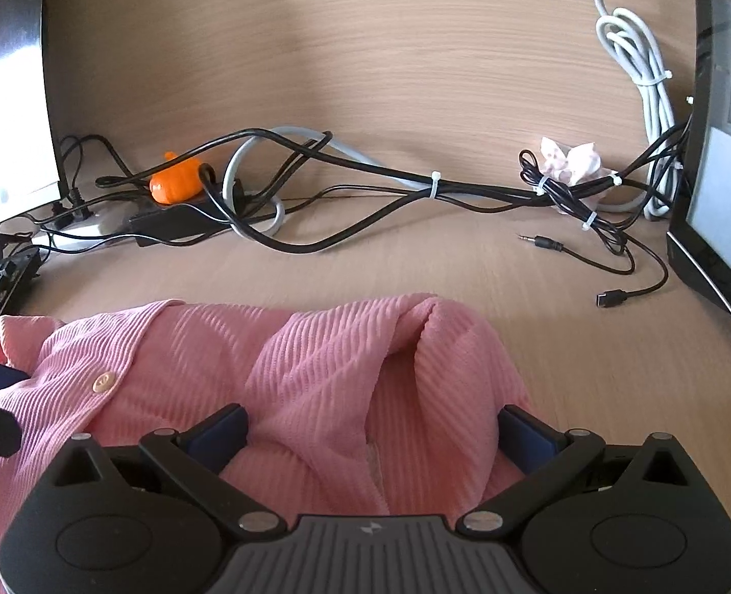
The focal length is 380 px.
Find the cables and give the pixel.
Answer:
(366, 189)

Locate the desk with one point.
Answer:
(417, 77)

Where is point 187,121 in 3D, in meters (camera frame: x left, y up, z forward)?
(0.179, 0.180, 0.326)

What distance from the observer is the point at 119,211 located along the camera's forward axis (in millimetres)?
364

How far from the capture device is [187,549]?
0.141 ft

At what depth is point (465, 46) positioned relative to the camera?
0.830 feet

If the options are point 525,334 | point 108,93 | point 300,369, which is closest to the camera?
point 300,369

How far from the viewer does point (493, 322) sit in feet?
0.664

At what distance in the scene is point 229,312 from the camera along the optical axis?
0.542ft

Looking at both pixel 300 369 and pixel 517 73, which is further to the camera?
pixel 517 73

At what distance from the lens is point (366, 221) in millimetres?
285

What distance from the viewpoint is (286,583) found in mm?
39

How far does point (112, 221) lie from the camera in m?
0.355

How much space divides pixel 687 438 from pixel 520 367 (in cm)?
9.8

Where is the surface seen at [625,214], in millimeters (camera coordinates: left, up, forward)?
(-232, 79, 280)

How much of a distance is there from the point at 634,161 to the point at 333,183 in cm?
27.1

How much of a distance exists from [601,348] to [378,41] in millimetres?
279

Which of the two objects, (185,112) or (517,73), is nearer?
(517,73)

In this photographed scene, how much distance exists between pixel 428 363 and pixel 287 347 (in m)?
0.054
